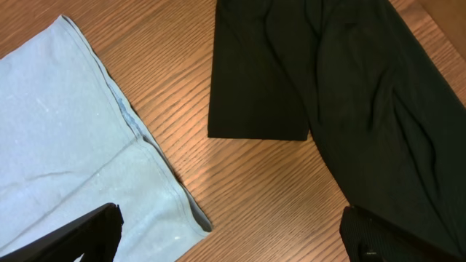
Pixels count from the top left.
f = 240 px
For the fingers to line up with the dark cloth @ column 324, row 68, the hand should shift 12.6 centimeters to the right.
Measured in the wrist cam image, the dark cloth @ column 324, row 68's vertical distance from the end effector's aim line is 1.5 centimeters up.
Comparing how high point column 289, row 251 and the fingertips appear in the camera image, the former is lower.
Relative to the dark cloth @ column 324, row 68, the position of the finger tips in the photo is lower.
